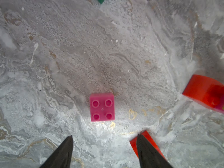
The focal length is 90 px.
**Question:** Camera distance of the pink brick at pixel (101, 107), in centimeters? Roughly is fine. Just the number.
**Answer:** 12

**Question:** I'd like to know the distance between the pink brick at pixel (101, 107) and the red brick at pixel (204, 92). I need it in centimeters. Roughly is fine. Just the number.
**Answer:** 14

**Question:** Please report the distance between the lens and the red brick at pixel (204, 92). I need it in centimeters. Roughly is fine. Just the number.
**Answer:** 13

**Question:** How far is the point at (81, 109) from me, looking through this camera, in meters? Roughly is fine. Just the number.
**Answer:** 0.13

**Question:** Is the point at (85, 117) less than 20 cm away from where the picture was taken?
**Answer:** Yes

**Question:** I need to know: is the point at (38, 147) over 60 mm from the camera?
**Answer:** Yes

